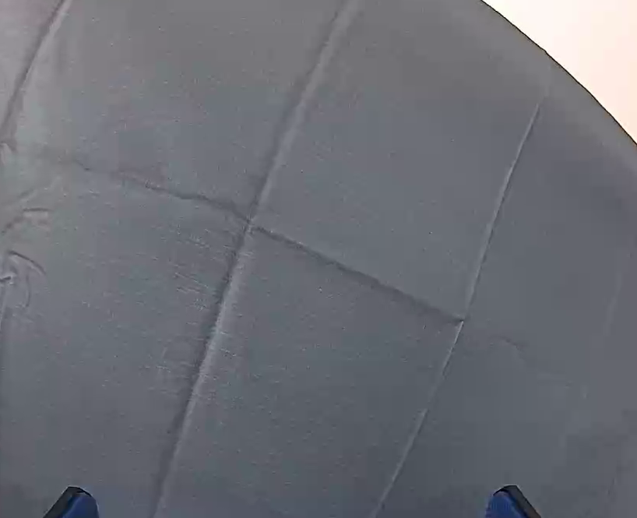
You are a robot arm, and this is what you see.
Checking: how far is point (434, 8) from point (585, 292), in inches? Number only.
Answer:
12.9
At what distance from the camera does point (167, 54) appear, in inches? Number only.
Answer:
12.6
How far from point (122, 274) is point (167, 54), in inches? Number only.
Answer:
6.5
